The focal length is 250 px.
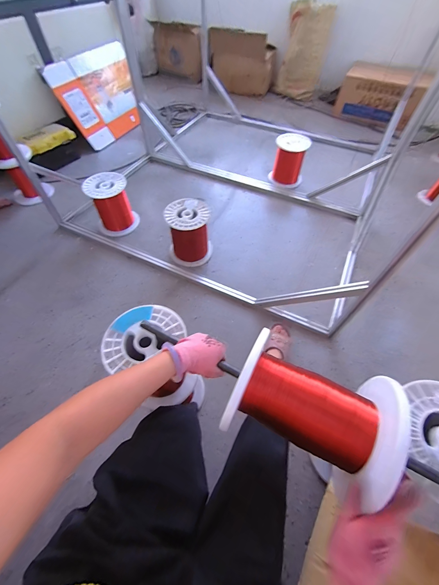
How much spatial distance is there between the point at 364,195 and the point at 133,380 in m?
1.64

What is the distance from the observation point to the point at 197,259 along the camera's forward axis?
121.5 centimetres

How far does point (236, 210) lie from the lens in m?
1.42

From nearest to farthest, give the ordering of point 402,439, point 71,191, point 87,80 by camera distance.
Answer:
point 402,439 → point 71,191 → point 87,80

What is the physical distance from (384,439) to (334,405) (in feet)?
0.24

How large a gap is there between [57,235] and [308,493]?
1.53 m

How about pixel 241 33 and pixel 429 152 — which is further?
pixel 241 33

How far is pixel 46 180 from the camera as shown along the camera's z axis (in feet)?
5.17

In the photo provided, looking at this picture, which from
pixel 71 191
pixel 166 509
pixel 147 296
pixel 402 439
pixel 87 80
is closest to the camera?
pixel 402 439

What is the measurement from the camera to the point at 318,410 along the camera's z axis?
38.9 cm

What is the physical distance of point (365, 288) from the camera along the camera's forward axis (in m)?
0.75

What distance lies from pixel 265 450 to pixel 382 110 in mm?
2633

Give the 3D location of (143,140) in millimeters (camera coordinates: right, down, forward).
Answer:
(-506, -1011, 1675)

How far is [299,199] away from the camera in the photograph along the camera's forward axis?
60.25 inches

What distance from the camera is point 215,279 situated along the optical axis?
46.85 inches

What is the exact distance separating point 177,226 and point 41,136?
123.3cm

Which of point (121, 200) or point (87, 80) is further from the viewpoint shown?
point (87, 80)

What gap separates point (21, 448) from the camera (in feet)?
0.84

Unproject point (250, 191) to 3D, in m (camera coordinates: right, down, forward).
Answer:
(0.193, -0.630, 1.569)

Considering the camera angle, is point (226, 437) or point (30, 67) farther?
point (30, 67)

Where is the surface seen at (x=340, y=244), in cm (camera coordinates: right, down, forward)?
(61.8, -24.7, 128.0)

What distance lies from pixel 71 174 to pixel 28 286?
1.00 metres

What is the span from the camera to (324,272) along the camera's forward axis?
118.3 cm
